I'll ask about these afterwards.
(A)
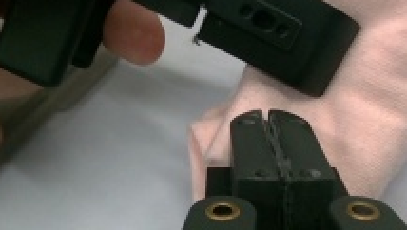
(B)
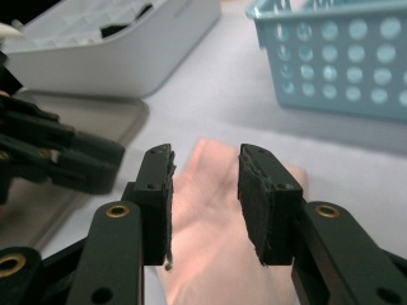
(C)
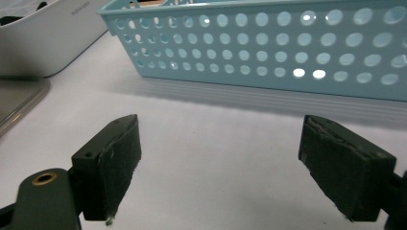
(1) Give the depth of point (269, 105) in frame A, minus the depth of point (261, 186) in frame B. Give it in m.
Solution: 0.025
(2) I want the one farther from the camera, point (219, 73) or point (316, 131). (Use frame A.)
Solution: point (219, 73)
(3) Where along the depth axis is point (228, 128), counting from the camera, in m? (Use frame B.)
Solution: 0.242
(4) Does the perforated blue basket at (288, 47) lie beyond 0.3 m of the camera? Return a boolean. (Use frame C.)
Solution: false
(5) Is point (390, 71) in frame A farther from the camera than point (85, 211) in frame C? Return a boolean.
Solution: true
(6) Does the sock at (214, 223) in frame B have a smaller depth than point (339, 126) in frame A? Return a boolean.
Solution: false
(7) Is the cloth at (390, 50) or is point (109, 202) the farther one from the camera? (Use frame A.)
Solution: point (109, 202)
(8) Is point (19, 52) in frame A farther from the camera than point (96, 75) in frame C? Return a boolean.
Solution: false
